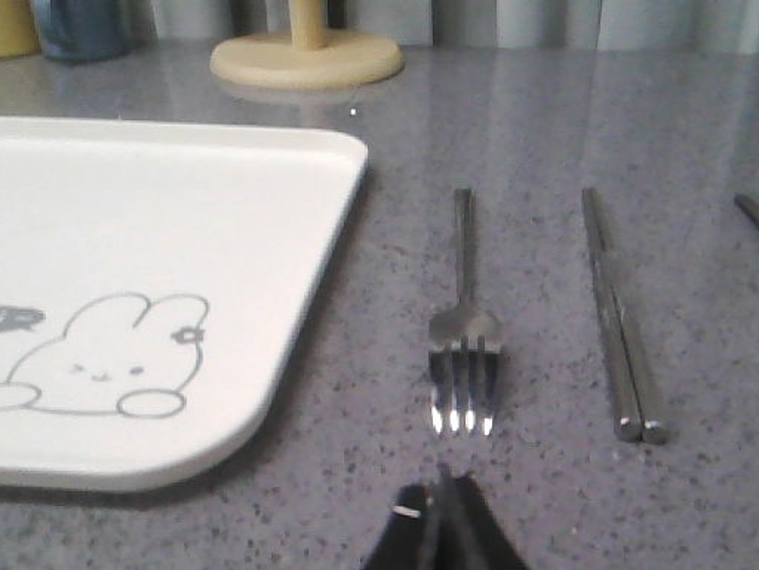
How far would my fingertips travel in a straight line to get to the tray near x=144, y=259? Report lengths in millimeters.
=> About 233 millimeters.
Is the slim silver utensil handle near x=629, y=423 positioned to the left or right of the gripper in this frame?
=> Right.
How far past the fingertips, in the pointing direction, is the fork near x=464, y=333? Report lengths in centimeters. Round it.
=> About 13 centimeters.
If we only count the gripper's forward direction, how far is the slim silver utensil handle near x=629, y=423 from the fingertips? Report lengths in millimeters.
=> About 94 millimeters.
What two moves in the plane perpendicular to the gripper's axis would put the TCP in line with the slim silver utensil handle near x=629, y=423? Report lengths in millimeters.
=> 55 millimeters right, then 28 millimeters down.
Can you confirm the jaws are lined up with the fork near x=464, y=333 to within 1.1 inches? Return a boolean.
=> True
